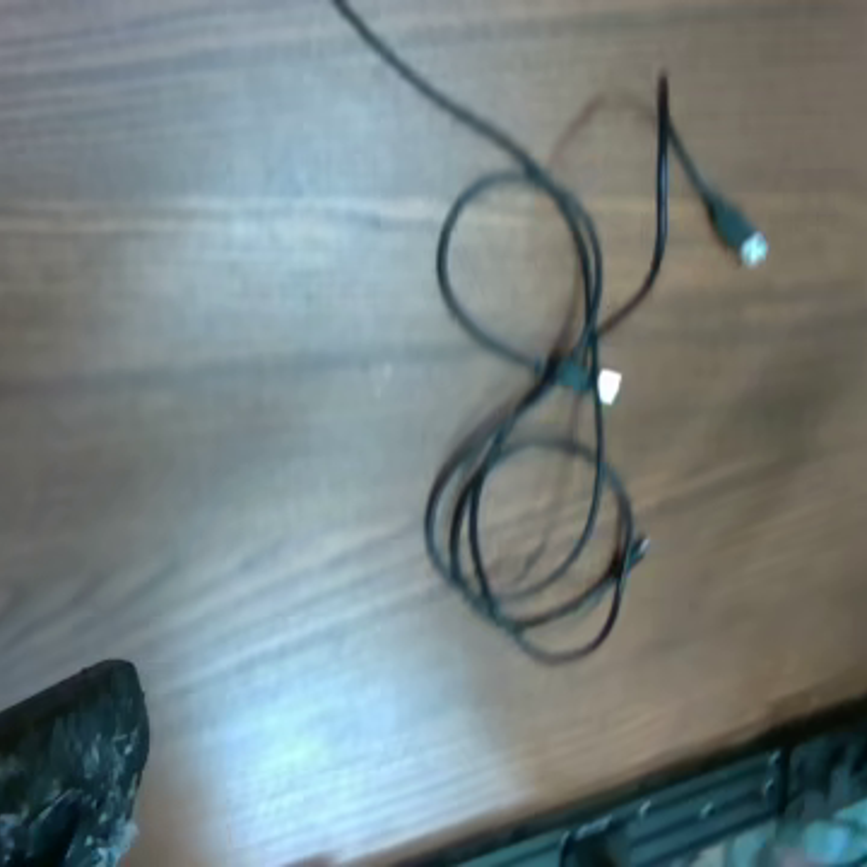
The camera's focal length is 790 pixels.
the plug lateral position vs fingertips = right: 12.2 cm
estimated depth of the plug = 47.3 cm
